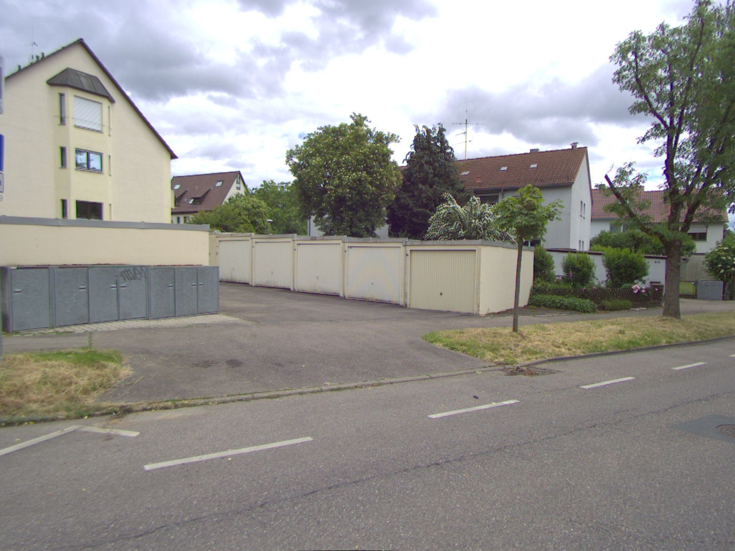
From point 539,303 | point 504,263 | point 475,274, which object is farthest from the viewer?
point 539,303

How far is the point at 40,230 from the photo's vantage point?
9647mm

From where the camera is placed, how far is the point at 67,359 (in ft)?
20.6

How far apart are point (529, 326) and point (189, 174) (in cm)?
7203

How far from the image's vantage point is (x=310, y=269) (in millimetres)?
20051

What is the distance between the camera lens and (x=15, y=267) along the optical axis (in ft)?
28.2

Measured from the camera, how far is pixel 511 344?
9.52 m

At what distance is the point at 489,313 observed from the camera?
1514 centimetres

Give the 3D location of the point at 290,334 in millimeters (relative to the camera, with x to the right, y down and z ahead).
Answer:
(-1682, 1217, 9731)

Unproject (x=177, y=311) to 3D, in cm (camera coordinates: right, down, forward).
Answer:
(-489, 89, 1143)

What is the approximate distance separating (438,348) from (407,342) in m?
0.75

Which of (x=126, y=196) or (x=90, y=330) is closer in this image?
(x=90, y=330)

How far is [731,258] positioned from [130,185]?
3669 centimetres

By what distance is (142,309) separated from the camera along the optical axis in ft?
35.0

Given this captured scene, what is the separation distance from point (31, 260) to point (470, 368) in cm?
941

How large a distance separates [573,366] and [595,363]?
2.31 feet

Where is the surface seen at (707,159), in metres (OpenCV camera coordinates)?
(9.92, -3.26, 13.61)

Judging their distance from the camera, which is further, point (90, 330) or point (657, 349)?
point (657, 349)

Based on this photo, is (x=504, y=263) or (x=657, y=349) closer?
(x=657, y=349)

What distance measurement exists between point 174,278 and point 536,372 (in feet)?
28.6

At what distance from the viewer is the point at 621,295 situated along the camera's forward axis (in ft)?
66.7

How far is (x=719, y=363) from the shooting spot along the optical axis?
896cm

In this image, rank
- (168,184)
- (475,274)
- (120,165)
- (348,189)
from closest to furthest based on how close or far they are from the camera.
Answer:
(475,274) → (348,189) → (120,165) → (168,184)
